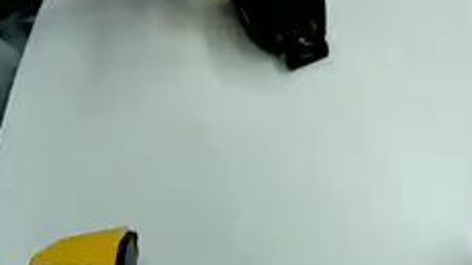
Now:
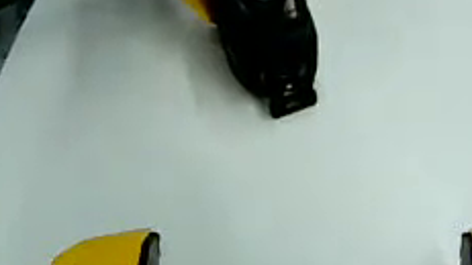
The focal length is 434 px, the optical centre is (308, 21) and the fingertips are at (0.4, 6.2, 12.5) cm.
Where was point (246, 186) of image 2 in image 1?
[269, 134]
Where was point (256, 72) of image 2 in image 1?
[271, 33]
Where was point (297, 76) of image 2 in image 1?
[309, 30]
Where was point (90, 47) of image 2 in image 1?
[105, 34]
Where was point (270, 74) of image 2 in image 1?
[284, 33]
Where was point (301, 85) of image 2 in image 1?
[313, 39]
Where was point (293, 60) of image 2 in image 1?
[303, 17]
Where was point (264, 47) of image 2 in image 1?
[276, 7]
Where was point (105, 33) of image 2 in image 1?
[118, 20]
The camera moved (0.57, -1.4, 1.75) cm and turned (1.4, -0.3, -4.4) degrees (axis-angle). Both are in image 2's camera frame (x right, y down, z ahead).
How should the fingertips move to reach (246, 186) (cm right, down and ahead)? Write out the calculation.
Same point in image 1: (269, 134)
Lens distortion: too large to triangulate
Estimated depth ≈ 17.5 cm
Right of the camera ≈ -2.7 cm
Down from the camera ≈ 7.1 cm
From the fingertips = (right, down, depth) − fingertips = (-2.7, 7.1, 17.5) − (0.4, 6.2, 12.5) = (-3.1, 0.9, 5.0) cm
Would closing now pinch that exact spot? no
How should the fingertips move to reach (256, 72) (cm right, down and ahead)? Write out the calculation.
Same point in image 1: (271, 33)
Lens distortion: small
With the camera's turn undone = (271, 33) rotated by (-1.4, 0.3, 4.4) degrees = (272, 41)
Disparity in y = 41 − 72 = -31 px
Pixels from centre = 41 − 21 = 20 px
Depth = (focal length × move down − pixels from centre × move ahead) / disparity = (434 × (-1.4) − 20 × 1.75) / (-31) = (-607.6 − 35) / (-31) = -642.6 / (-31) = 20.7 cm
Right of the camera = (x − centre x) × depth / focal length = (256 − 308) × 20.7 / 434 = -2.5 cm
Down from the camera = (y − centre y) × depth / focal length = (72 − 21) × 20.7 / 434 = 2.4 cm
From the fingertips = (right, down, depth) − fingertips = (-2.5, 2.4, 20.7) − (0.4, 6.2, 12.5) = (-2.9, -3.8, 8.2) cm
Would closing now pinch that exact spot? no
